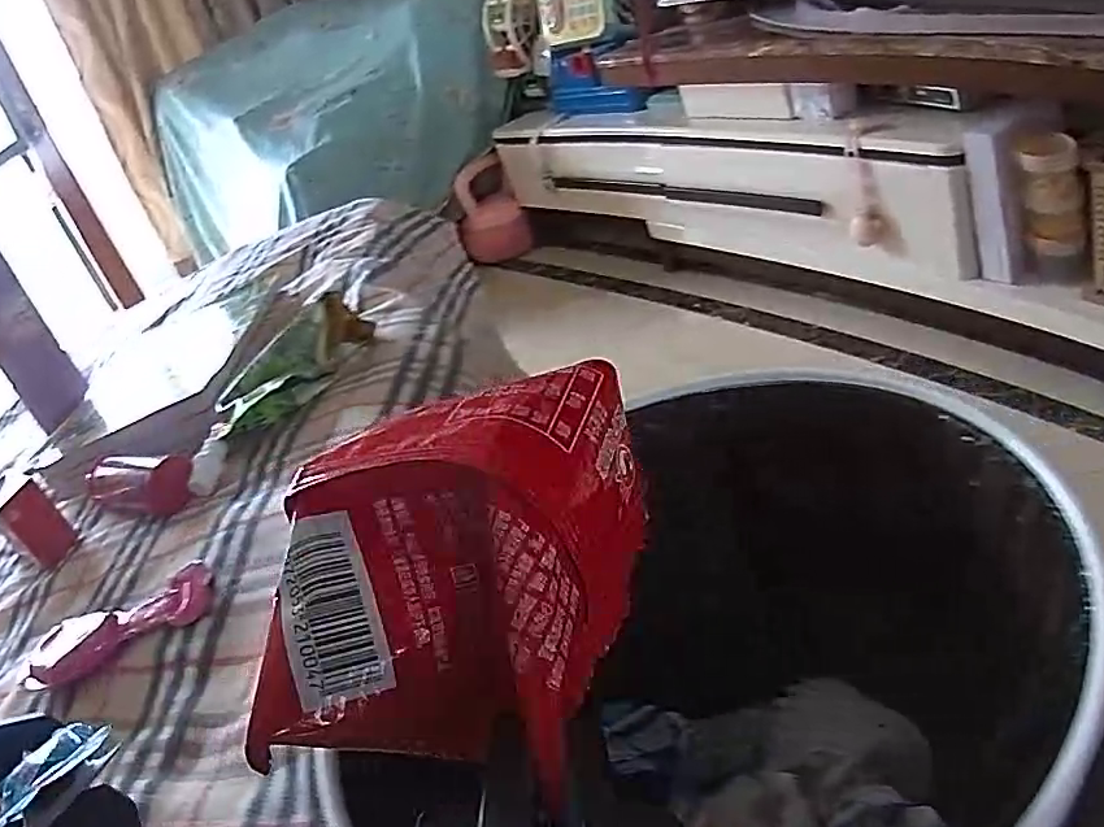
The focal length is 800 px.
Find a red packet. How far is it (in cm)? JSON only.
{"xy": [468, 574], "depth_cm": 12.3}
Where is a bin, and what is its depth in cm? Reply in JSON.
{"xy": [1085, 600], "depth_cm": 14.4}
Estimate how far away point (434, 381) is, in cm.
41.8
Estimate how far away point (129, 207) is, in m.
2.25
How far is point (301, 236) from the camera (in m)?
0.69
